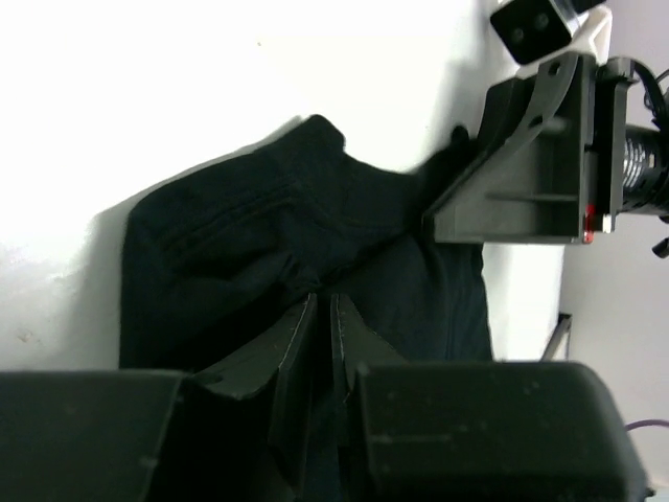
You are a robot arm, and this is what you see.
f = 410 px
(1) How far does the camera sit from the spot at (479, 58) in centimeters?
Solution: 26.2 centimeters.
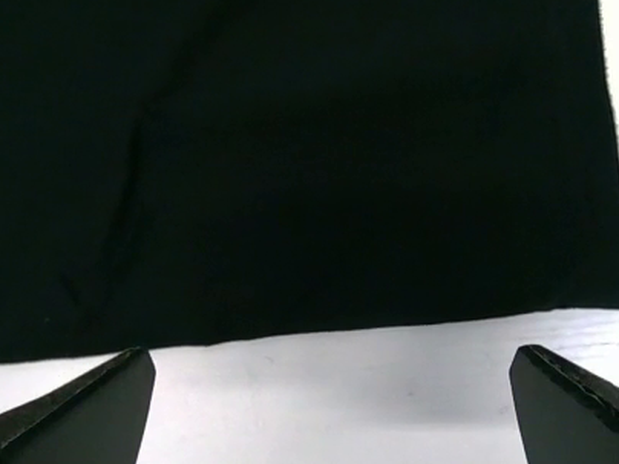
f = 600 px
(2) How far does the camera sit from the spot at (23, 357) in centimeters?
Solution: 31.6 centimeters.
